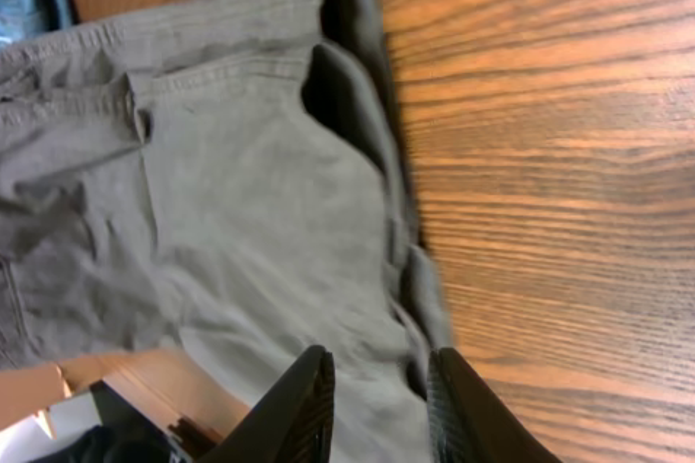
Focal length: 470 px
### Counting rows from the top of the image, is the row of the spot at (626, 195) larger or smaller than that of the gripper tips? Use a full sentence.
The row number is smaller for the spot at (626, 195).

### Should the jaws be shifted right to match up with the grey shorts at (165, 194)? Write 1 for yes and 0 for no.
0

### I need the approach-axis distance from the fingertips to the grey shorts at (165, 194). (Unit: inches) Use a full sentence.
The approach-axis offset between the TCP and the grey shorts at (165, 194) is 11.3 in.

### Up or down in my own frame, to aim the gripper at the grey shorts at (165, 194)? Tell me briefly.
Shift down.

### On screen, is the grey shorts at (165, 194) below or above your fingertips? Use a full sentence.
In the camera image, the grey shorts at (165, 194) is above the fingertips.

